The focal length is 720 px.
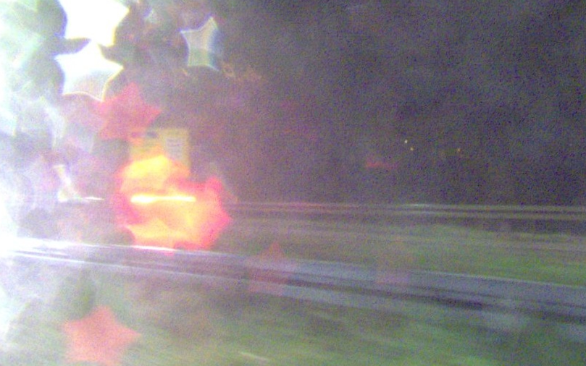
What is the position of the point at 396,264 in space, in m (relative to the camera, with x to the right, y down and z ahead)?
(0.76, 0.58, 5.22)

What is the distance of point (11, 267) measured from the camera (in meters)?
9.86

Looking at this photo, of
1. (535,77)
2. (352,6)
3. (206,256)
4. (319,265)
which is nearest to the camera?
(352,6)

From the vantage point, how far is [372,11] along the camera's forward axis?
7.03 ft

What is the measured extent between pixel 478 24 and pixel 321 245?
3.70 meters

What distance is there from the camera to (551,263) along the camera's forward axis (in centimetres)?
399

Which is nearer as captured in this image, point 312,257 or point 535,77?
point 312,257

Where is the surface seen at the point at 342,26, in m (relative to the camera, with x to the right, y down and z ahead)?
(0.15, -0.46, 2.18)

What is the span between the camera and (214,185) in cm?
3355

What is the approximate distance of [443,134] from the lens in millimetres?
24082

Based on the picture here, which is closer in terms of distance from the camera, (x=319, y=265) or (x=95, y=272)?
(x=319, y=265)

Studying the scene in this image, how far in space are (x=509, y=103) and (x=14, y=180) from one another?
4902cm

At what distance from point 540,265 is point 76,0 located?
336cm

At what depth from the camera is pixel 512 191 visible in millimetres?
19602

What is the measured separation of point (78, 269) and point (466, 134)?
60.0 ft

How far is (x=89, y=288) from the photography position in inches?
309

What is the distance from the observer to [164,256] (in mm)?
6929

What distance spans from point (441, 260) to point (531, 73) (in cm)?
1757

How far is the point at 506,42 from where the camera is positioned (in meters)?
18.1

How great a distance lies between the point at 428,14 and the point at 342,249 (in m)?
3.17

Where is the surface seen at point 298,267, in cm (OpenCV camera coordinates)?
(5, 60, 535)

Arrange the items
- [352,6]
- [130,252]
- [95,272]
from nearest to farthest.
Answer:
1. [352,6]
2. [130,252]
3. [95,272]

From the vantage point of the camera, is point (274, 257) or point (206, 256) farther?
point (206, 256)
